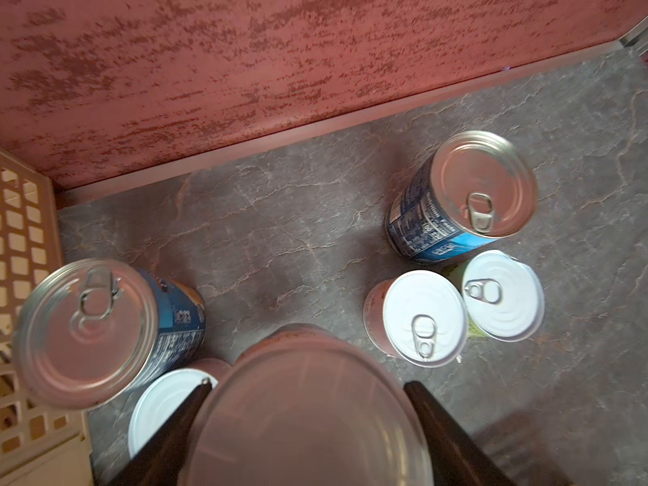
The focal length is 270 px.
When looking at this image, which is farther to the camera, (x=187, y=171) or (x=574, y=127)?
(x=574, y=127)

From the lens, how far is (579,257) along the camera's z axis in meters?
0.34

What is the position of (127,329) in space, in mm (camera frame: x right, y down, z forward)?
(-125, 52, 166)

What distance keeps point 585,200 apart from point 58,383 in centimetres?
54.8

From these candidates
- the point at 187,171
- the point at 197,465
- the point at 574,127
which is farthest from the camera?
the point at 574,127

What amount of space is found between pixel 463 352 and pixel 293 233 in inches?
8.55

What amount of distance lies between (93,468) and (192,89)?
338 millimetres

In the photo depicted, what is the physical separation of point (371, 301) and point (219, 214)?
187 mm

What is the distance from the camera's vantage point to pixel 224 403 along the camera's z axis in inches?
3.02

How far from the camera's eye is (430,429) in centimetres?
7.6

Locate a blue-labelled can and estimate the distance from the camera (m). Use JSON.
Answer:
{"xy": [469, 185], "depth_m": 0.221}

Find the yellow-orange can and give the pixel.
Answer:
(309, 424)

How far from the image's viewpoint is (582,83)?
16.24 inches

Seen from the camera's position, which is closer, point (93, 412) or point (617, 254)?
point (93, 412)

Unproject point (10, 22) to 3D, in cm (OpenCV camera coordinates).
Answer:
(-20.3, -13.3, 16.2)

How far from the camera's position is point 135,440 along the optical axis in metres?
0.19

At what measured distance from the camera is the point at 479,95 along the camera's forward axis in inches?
15.15

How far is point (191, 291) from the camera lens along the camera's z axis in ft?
0.86

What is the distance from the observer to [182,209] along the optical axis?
0.30m
